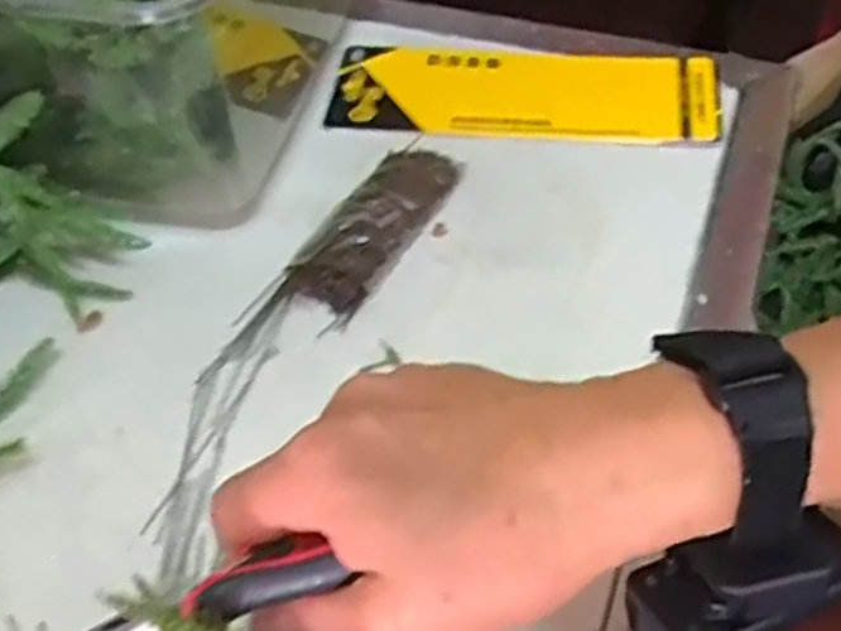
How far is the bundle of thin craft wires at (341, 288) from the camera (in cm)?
44.1
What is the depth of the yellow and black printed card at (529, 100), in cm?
55.8
